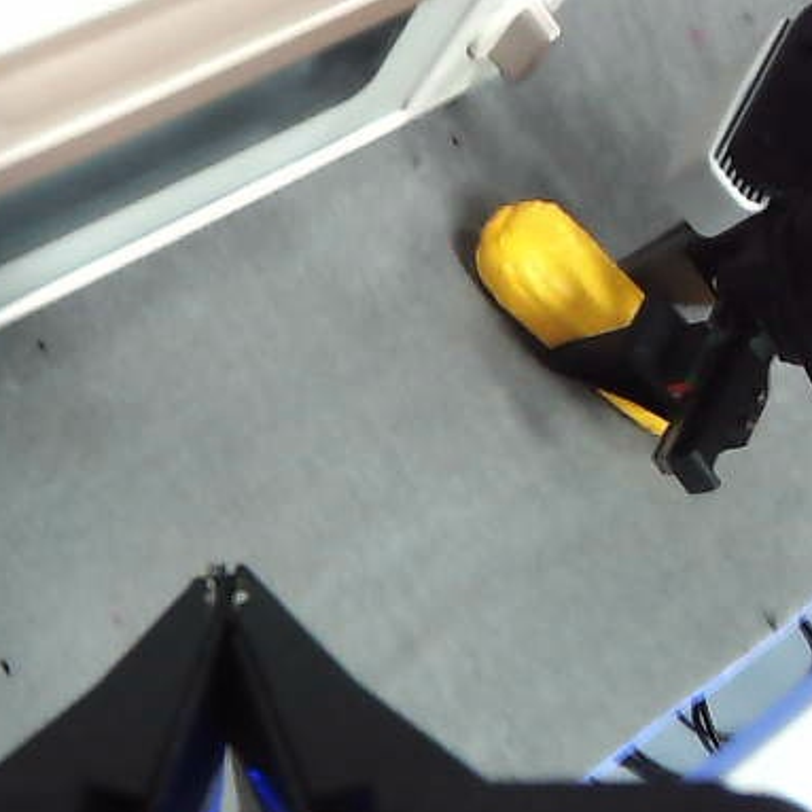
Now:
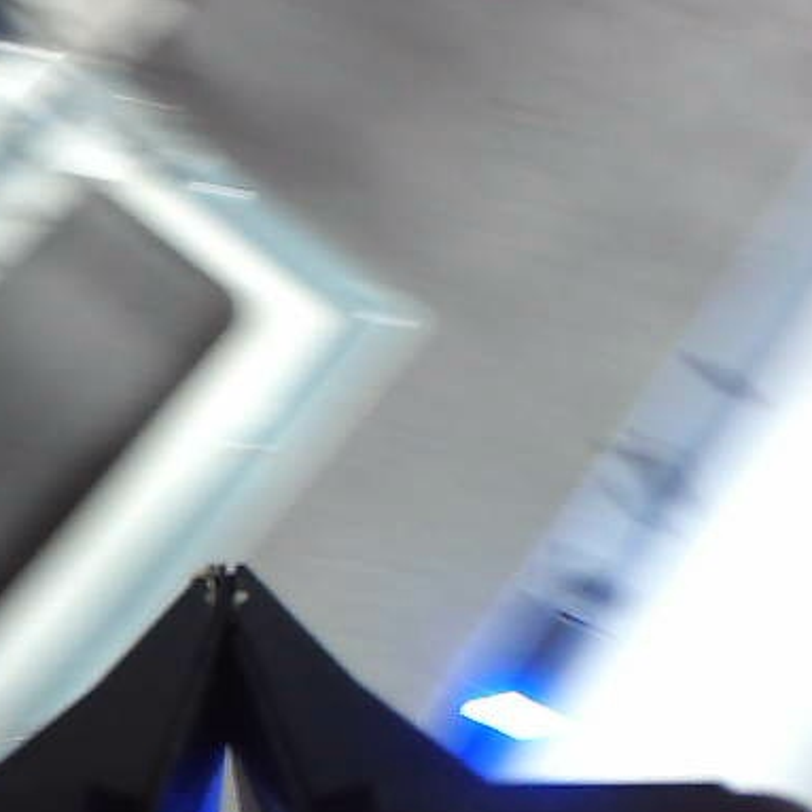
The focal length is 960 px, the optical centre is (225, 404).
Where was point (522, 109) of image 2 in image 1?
hidden
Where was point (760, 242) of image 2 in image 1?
out of view
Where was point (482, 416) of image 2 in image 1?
[639, 530]
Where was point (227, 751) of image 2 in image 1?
on the gripper
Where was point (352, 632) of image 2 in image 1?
[472, 696]
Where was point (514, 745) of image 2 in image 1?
out of view
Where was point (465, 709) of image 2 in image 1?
hidden
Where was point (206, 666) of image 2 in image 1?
on the gripper
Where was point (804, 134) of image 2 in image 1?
out of view
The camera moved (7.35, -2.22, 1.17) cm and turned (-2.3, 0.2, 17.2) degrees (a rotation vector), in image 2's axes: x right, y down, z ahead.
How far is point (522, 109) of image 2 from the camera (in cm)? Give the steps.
Match in image 1: hidden, so can't triangulate
Depth by eye ≈ 44.7 cm
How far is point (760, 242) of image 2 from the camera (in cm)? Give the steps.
Match in image 1: out of view, so can't triangulate
Depth by eye ≈ 44.1 cm
